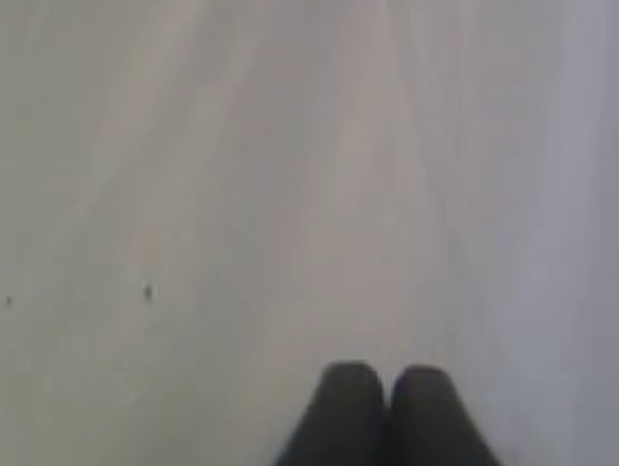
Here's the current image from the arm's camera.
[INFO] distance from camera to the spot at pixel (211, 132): 77.5 cm.
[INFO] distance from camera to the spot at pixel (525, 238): 75.9 cm.
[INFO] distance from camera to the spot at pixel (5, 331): 82.5 cm.
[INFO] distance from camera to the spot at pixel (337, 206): 77.3 cm.
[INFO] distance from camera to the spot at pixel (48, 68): 78.1 cm.
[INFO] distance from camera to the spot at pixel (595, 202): 74.0 cm.
